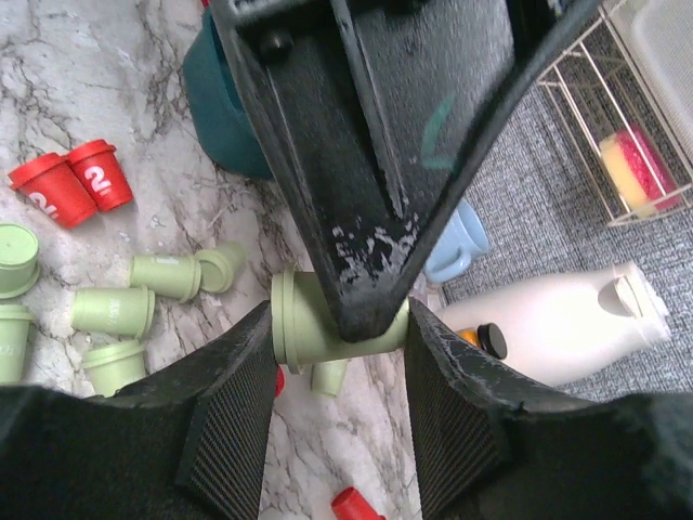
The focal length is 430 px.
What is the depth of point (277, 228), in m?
0.43
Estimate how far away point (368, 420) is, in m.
0.42
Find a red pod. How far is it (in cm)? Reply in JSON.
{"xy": [94, 165], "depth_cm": 27.9}
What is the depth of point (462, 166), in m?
0.09
